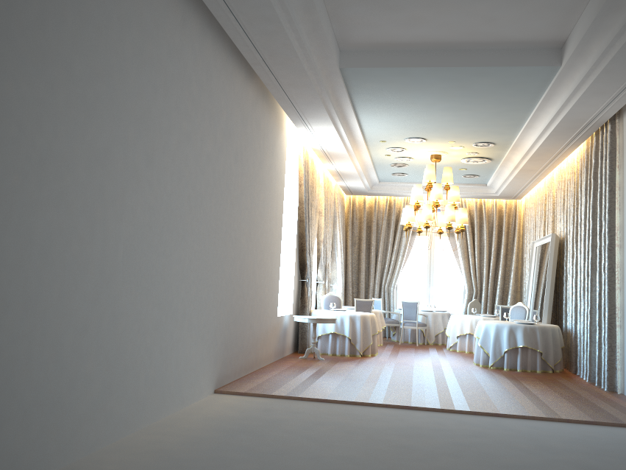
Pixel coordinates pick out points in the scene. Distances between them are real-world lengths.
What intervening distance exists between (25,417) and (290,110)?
7.02 metres

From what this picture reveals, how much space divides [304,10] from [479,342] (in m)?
7.70

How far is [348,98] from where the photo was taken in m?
10.2

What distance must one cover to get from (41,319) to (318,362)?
7677 mm

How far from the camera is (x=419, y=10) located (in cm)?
754

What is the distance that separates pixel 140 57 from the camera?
18.2 ft

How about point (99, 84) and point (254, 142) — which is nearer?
point (99, 84)

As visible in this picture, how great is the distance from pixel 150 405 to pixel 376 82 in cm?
567

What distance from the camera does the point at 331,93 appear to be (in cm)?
979

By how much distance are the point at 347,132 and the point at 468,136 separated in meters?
2.36

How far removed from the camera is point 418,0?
286 inches

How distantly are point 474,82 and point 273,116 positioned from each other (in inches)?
126

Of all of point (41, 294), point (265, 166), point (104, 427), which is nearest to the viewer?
point (41, 294)

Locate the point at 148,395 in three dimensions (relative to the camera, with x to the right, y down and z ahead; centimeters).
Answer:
(-151, 147, 601)

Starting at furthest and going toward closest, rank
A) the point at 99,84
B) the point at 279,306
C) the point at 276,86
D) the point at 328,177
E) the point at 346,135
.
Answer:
the point at 328,177 > the point at 279,306 > the point at 346,135 > the point at 276,86 > the point at 99,84

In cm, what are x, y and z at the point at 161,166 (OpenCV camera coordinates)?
(-142, -64, 608)

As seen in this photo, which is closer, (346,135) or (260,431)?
(260,431)

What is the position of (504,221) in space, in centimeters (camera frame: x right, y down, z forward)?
(542, -39, 1848)

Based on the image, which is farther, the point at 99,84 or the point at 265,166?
the point at 265,166

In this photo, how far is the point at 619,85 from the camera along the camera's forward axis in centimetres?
833

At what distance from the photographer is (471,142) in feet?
42.5

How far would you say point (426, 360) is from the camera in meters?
12.9

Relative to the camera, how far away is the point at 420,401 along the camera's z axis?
7953 millimetres
